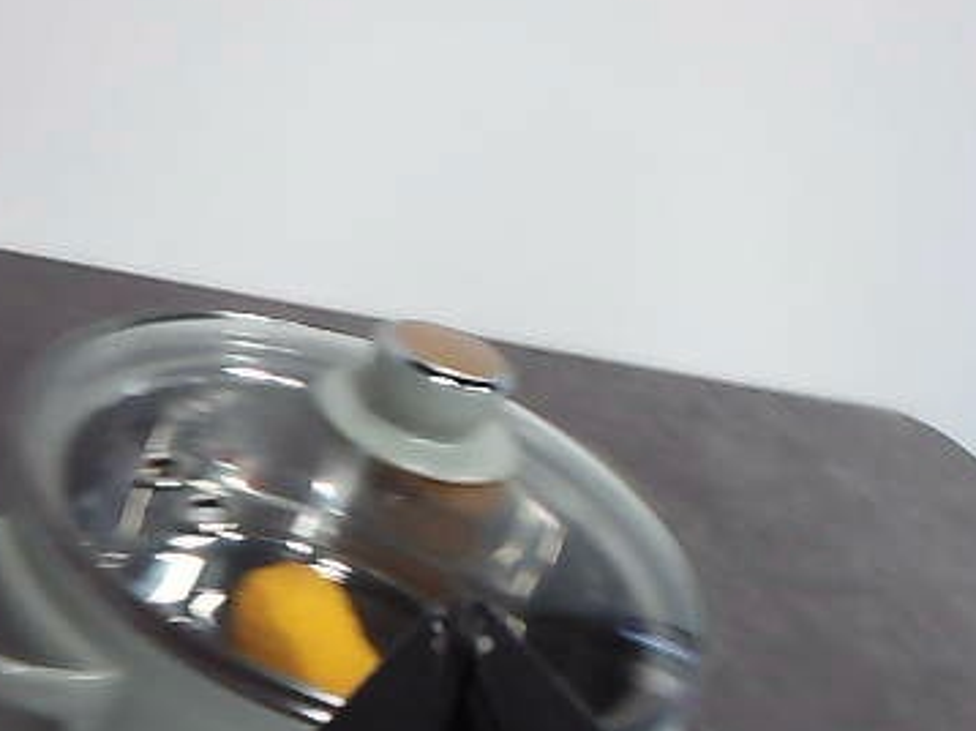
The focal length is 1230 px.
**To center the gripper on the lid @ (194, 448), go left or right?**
left

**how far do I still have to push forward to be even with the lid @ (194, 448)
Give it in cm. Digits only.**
32.3

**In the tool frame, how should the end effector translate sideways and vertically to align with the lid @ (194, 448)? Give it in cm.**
left 10.2 / down 11.4

